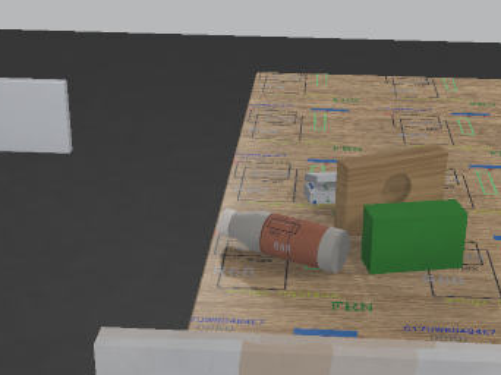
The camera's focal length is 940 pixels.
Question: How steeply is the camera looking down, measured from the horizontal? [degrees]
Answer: 23

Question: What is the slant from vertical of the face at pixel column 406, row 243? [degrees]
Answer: 0

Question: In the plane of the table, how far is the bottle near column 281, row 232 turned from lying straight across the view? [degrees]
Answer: 31

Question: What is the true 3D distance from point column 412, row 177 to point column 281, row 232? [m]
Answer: 0.180

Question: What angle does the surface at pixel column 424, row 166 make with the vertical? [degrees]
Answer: 0

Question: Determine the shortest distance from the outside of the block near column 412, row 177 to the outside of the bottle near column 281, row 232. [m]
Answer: 0.054

